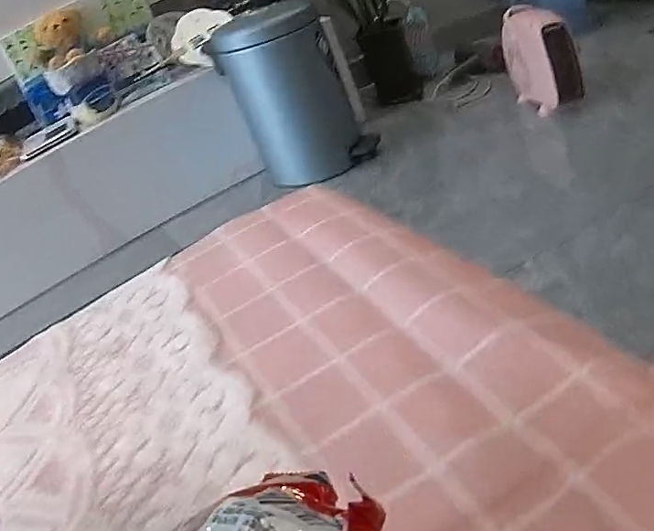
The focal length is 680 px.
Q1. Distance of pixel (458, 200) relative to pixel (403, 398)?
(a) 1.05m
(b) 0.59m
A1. a

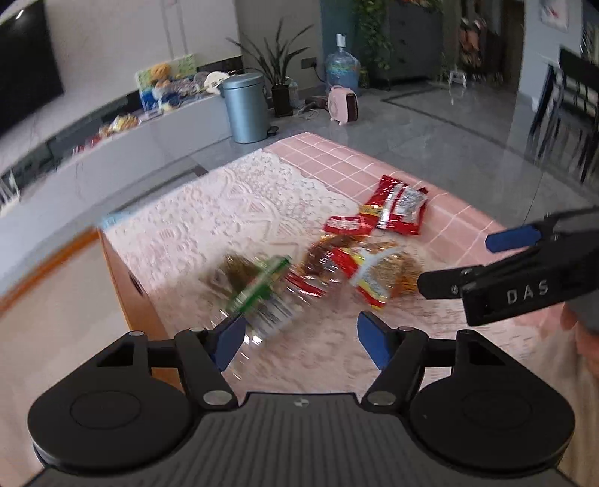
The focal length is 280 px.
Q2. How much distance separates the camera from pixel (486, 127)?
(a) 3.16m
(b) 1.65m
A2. b

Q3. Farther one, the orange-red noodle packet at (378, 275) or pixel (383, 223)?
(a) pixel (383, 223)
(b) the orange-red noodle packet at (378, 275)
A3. a

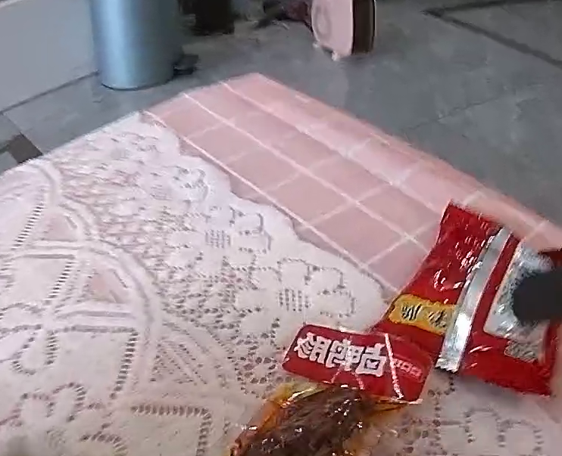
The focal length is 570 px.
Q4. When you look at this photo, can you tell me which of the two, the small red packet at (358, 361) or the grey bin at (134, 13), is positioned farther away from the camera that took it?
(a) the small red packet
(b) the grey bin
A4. b

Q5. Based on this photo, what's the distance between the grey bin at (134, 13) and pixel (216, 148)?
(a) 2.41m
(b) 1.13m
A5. b

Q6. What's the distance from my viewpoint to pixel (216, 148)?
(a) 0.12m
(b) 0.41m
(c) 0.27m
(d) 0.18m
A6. b

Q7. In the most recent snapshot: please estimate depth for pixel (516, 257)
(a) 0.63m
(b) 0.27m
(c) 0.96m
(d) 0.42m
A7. b

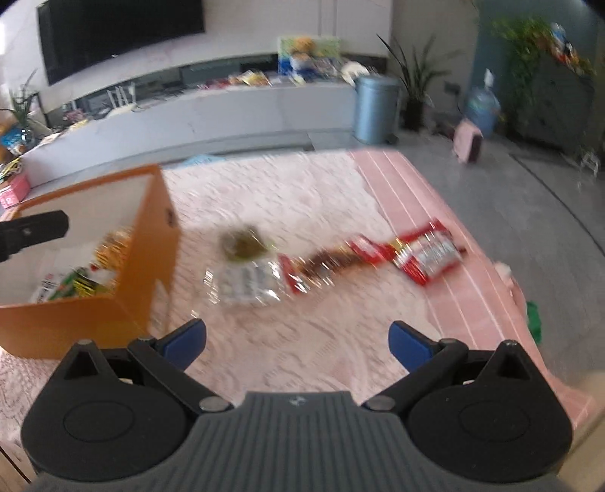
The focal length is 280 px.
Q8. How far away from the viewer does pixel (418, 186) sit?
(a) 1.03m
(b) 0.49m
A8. b

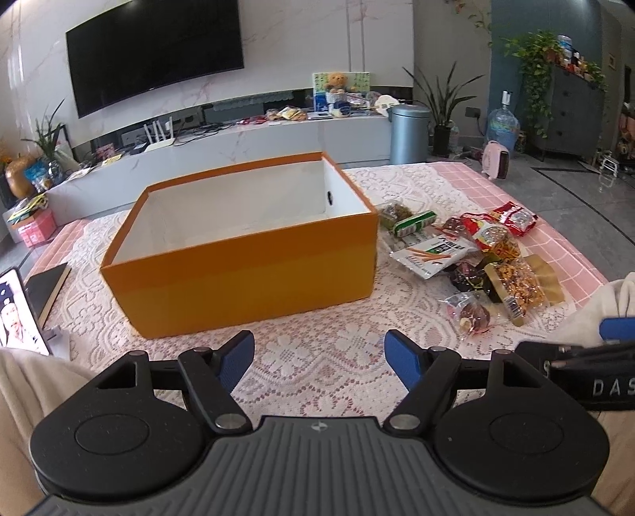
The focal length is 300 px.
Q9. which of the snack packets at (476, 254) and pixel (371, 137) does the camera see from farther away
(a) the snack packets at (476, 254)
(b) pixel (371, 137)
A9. b

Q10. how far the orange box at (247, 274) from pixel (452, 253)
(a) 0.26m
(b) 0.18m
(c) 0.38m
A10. a

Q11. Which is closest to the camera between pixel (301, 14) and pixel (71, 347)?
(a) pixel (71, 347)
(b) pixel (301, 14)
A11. a

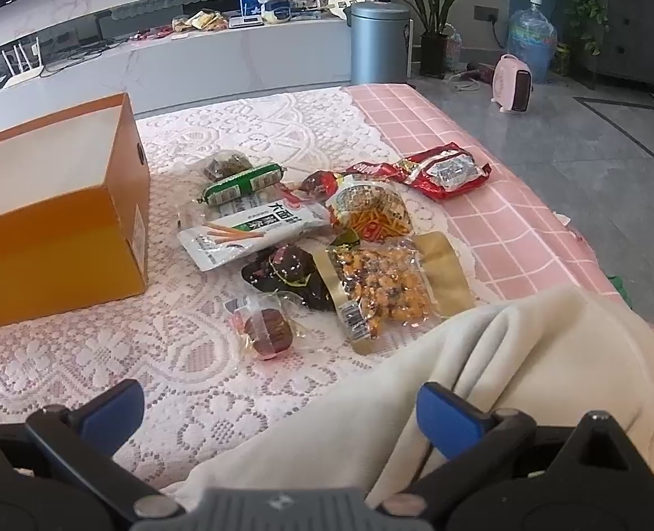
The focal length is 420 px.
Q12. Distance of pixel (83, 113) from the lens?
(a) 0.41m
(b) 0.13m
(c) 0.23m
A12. a

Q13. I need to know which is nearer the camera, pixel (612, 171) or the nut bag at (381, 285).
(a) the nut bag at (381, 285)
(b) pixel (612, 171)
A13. a

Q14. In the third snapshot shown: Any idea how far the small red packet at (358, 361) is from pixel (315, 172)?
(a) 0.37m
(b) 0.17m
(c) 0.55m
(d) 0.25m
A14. b

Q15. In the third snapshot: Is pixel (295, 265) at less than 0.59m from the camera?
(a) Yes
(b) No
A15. a

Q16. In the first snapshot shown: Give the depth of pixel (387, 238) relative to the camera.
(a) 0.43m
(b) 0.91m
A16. a

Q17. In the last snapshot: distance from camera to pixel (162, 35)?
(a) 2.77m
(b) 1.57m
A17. b

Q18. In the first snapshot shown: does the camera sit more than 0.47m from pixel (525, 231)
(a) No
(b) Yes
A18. b

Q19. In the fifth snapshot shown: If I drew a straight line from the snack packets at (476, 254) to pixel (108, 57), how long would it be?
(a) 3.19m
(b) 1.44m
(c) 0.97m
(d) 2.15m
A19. d

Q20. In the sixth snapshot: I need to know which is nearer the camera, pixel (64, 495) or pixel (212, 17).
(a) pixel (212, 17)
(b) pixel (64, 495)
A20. b

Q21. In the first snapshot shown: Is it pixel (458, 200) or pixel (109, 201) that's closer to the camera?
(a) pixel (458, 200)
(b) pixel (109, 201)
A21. a

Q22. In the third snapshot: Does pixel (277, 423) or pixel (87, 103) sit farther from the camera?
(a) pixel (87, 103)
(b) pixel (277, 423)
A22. a

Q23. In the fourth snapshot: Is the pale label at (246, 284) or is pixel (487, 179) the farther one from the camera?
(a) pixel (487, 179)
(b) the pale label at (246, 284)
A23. a

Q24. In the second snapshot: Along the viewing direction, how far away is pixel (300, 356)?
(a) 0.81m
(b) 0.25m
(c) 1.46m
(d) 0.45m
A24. b

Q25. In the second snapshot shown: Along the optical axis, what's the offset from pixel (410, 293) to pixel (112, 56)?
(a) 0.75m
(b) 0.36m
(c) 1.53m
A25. a

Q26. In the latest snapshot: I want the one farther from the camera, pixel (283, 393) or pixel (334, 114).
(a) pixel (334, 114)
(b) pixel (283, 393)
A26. a

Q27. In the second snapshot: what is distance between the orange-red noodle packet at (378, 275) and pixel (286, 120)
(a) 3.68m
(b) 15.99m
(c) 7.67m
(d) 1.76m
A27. d

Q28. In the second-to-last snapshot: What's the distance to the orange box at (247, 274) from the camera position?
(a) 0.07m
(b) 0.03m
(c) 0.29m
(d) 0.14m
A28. c

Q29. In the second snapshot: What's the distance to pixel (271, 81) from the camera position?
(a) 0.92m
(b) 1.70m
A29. b

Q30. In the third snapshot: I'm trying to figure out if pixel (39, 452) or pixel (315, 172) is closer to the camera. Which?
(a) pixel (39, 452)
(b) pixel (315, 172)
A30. a

